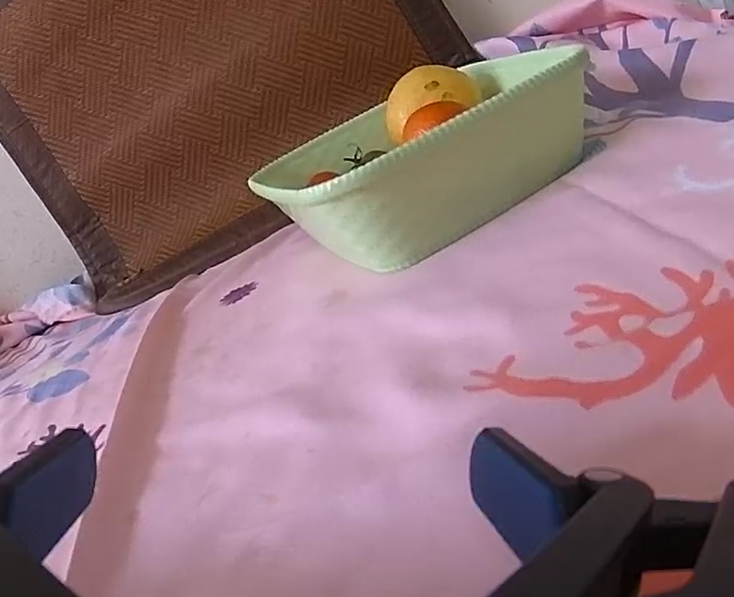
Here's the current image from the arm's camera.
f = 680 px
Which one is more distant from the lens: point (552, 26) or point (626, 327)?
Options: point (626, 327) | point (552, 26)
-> point (552, 26)
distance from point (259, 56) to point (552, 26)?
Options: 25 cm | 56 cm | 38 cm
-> 25 cm
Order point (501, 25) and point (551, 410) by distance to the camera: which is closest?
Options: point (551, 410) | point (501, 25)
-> point (551, 410)
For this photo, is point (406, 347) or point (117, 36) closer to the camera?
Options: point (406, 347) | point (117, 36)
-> point (406, 347)
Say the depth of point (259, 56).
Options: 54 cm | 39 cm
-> 54 cm
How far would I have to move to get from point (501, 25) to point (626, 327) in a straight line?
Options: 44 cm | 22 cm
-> 44 cm
